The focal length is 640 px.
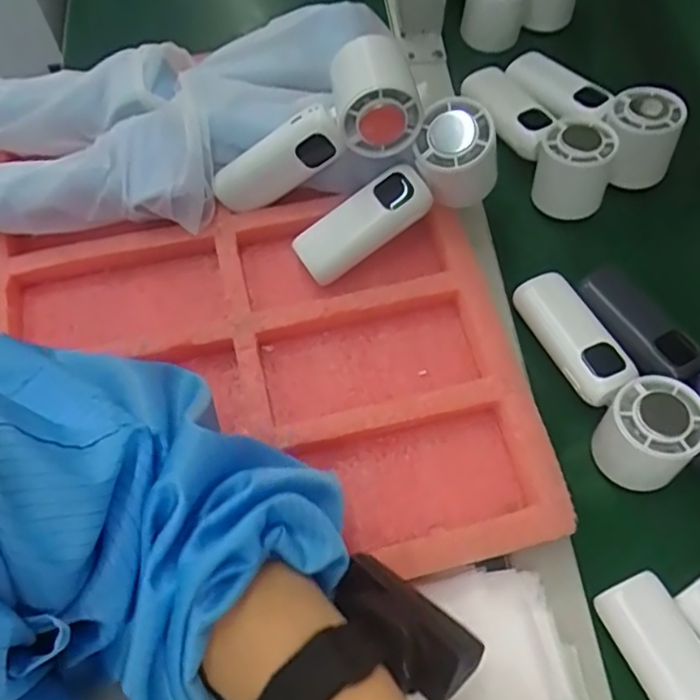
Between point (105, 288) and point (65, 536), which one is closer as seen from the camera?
point (65, 536)

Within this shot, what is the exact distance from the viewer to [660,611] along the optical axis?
0.355 metres

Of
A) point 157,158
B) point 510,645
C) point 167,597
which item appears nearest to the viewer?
point 167,597

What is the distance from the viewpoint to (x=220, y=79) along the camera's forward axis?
45.0 cm

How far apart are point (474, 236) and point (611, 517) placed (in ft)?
0.728

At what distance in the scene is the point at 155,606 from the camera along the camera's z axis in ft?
0.835

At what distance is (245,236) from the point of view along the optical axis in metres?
0.454

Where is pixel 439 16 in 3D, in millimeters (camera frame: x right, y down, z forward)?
(79, -294, 562)

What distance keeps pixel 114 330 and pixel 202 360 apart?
7.8 cm

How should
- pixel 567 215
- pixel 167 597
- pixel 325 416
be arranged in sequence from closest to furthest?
pixel 167 597
pixel 325 416
pixel 567 215

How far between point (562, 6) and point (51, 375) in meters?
0.537

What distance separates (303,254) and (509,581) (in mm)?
247

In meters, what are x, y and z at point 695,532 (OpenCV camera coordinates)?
(0.239, 0.126, 0.440)

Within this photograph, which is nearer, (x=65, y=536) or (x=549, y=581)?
(x=65, y=536)

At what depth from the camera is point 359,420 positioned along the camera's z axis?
1.271ft

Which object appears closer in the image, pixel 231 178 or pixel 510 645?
pixel 510 645

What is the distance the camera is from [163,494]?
10.35 inches

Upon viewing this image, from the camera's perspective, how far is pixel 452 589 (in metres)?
0.359

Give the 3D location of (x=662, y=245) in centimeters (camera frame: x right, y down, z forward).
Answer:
(25.2, -8.4, 51.4)

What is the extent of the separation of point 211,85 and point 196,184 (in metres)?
0.074

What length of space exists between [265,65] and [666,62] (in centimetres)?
44.7

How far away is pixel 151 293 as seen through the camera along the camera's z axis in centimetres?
45.5

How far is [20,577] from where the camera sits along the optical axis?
0.219 metres
